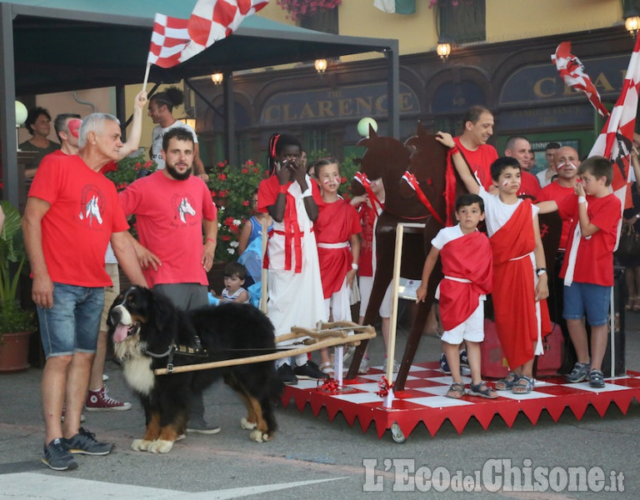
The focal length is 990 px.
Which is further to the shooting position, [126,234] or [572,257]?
[572,257]

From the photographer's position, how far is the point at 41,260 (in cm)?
528

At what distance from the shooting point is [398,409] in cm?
591

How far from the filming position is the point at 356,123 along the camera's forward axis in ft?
70.2

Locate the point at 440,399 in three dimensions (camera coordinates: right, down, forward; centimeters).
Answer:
(77, 95, 628)

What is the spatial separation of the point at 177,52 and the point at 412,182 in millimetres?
2154

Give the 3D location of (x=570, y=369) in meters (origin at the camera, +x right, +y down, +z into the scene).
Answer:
(1.86, 0.89, 7.32)

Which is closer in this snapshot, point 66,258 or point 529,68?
point 66,258

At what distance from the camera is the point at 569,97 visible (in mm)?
18031

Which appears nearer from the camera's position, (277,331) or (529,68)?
(277,331)

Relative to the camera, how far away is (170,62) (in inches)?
288

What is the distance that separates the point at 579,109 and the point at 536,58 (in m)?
1.32

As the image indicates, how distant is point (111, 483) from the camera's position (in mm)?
5047

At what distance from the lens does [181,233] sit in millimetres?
6176

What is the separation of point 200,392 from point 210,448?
1.13 feet

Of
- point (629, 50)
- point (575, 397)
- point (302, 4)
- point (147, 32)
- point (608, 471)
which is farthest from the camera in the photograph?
point (302, 4)

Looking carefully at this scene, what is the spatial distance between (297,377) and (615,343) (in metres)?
2.33

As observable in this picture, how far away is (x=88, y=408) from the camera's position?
22.9 feet

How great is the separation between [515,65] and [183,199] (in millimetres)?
13780

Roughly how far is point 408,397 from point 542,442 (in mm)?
902

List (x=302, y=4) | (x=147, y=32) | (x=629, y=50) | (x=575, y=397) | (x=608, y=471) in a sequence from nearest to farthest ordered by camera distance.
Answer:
(x=608, y=471)
(x=575, y=397)
(x=147, y=32)
(x=629, y=50)
(x=302, y=4)

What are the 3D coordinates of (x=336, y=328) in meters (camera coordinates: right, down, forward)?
(0.10, 0.50, 6.27)

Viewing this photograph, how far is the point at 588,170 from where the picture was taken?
22.8ft
